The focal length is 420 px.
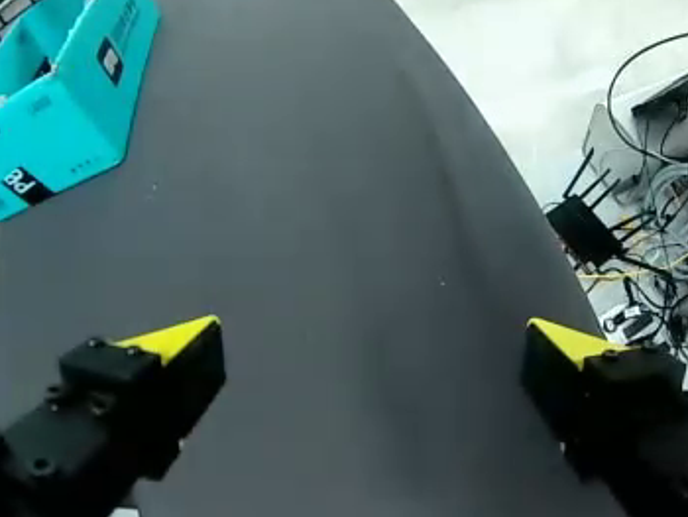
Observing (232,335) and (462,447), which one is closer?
(462,447)

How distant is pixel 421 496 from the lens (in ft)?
0.81

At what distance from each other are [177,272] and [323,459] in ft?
0.69

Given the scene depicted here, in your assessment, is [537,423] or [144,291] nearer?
[537,423]

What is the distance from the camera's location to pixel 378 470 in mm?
262

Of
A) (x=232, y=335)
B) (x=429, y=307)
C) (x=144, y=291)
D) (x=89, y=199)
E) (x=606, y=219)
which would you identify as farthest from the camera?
(x=606, y=219)

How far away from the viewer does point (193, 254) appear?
0.37 meters

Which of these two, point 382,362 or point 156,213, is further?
point 156,213

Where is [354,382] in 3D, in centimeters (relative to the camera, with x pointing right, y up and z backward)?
(0.7, -9.1, -29.4)

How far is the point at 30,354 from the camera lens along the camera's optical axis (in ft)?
1.20

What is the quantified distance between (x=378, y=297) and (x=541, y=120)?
1252 millimetres

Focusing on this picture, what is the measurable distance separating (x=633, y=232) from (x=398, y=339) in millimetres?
896

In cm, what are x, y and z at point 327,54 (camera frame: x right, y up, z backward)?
(-2.3, 24.9, -46.4)

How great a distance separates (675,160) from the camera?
2.467 feet

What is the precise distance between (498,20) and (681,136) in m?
1.12

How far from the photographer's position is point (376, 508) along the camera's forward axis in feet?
0.82

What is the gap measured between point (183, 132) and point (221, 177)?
105 mm

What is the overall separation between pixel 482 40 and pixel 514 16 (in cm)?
25.5

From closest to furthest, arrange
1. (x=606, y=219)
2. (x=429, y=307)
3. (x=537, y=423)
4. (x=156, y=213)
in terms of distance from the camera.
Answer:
1. (x=537, y=423)
2. (x=429, y=307)
3. (x=156, y=213)
4. (x=606, y=219)

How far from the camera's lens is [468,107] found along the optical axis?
38.0 cm

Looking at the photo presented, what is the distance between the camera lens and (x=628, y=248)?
0.86 meters

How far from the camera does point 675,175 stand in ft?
2.40

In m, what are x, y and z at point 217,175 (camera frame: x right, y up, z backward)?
(-0.132, 0.082, -0.411)
